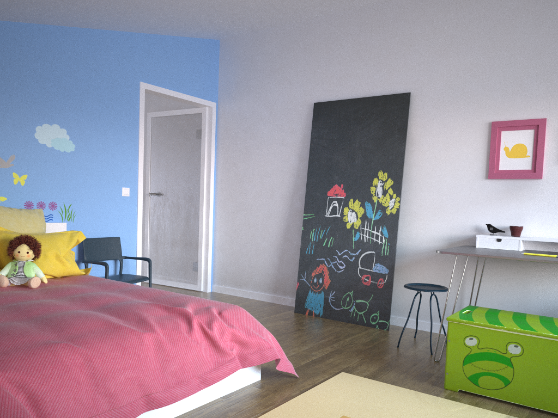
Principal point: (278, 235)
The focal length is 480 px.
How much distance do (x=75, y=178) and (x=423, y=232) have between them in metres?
2.98

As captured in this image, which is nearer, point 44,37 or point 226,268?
point 44,37

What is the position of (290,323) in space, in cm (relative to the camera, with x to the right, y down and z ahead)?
(10, 76, 416)

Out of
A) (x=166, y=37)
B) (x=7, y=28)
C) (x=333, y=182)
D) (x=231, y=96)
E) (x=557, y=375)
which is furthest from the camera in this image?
(x=231, y=96)

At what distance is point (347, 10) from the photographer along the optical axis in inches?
173

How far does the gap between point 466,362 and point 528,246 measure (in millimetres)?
1376

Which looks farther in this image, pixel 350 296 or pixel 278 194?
pixel 278 194

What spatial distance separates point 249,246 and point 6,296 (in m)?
2.86

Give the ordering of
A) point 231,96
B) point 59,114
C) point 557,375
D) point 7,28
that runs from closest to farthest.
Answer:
point 557,375, point 7,28, point 59,114, point 231,96

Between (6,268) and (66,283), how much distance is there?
35cm

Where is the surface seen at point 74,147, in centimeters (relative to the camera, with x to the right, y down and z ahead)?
(-172, -74, 405)

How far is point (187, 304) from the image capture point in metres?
2.59

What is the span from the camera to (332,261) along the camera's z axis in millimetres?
4397

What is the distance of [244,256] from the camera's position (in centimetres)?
524

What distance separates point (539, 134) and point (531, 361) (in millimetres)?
1839

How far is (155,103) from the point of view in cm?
602

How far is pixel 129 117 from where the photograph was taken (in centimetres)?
447

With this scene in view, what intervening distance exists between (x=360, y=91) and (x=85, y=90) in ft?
7.87

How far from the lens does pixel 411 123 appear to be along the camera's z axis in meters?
4.11

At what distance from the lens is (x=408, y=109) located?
13.4 feet

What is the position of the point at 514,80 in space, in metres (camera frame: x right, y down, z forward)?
(1.78, -1.17, 3.64)

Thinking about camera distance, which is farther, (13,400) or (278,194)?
(278,194)

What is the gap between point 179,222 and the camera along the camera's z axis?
563cm
